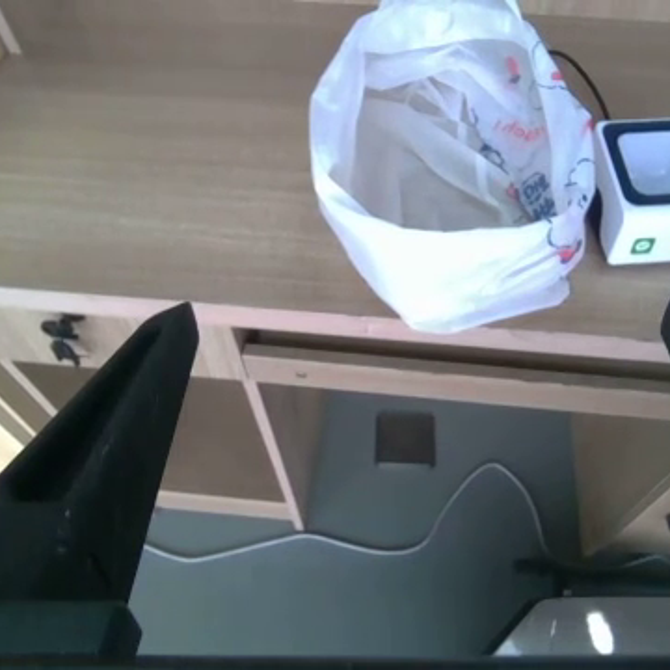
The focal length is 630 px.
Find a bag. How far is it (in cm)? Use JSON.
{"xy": [455, 168], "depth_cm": 57.5}
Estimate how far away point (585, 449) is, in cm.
111.0
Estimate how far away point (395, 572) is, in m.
1.067
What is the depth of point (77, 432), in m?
0.097
